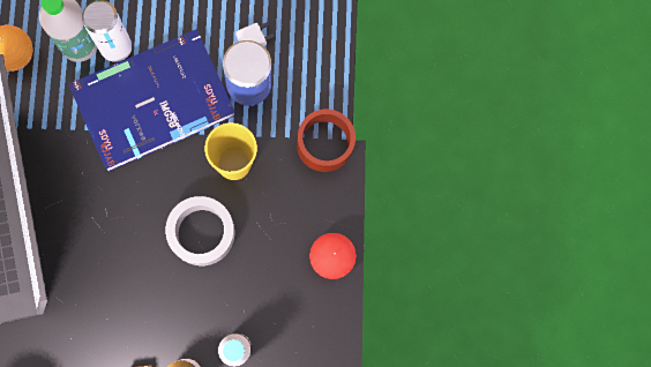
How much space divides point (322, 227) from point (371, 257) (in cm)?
82.3

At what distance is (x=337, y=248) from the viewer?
1.205 metres

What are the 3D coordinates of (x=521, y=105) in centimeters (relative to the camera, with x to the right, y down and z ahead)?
(53.0, -21.0, 218.4)

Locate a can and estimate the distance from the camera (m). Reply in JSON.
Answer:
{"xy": [247, 72], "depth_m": 1.200}

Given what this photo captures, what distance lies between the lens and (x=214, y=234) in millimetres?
1261

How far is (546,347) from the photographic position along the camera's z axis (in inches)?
81.46

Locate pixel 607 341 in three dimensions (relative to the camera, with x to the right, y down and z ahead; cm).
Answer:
(73.5, 41.2, 208.4)

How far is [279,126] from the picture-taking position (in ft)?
4.270

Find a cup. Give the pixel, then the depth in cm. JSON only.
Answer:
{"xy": [231, 150], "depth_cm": 128.4}

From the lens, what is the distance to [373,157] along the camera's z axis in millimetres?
2129

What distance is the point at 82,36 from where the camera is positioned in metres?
1.221

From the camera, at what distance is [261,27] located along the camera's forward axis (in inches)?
51.83

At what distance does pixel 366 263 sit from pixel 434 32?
0.664 metres

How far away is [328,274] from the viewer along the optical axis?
121.2 cm
